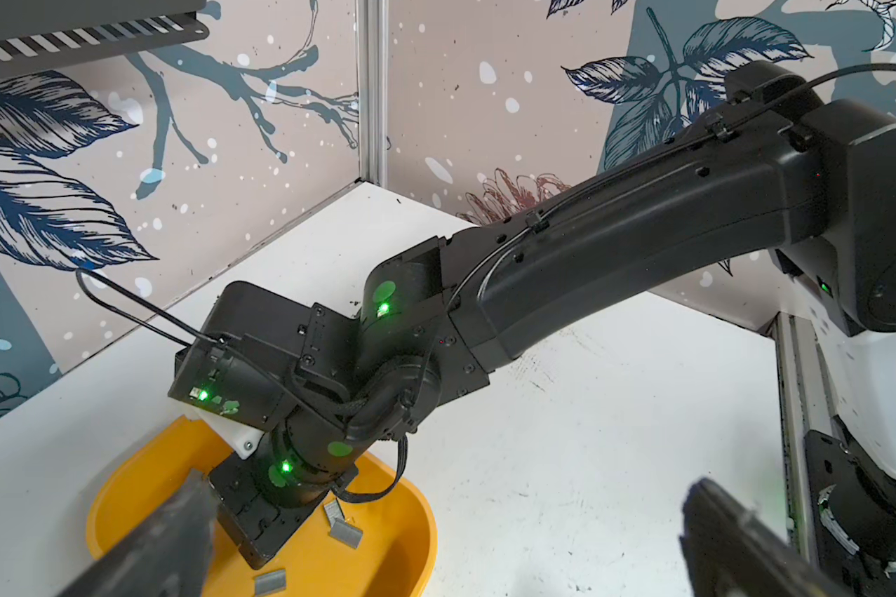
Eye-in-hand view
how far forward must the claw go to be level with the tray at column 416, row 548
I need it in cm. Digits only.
16.8
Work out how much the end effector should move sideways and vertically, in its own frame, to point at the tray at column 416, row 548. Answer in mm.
20 left; 289 down
